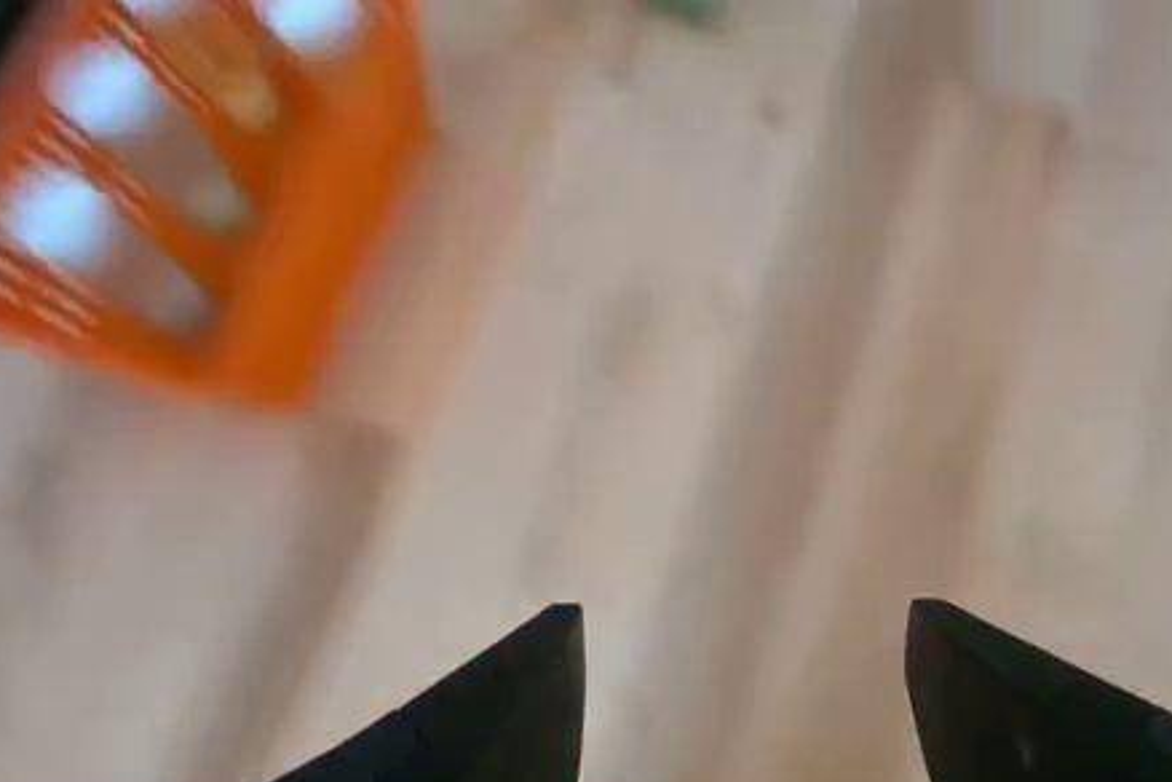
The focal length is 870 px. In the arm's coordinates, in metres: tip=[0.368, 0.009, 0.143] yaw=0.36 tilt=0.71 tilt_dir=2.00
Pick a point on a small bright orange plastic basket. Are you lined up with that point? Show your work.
Small bright orange plastic basket: at (322, 170)
Spot straight below the gripper: (745, 736)
Offset right in the image ~ -0.119 m
Offset up in the image ~ 0.156 m
Image right, in the arm's axes = (cos(yaw), sin(yaw)) = (cos(0.36), sin(0.36)) = (0.936, 0.352)
Image up, in the arm's axes = (-sin(yaw), cos(yaw)) = (-0.352, 0.936)
Move = offset right * image right + offset up * image up = -0.119 * (0.936, 0.352) + 0.156 * (-0.352, 0.936) = (-0.166, 0.104) m
New position = tip + move = (0.368, 0.009) + (-0.166, 0.104) = (0.202, 0.113) m
Length of the move = sqrt((-0.166)**2 + 0.104**2) = 0.196 m
Lined up (within 0.02 m)? 0.196 >= 0.02, so no
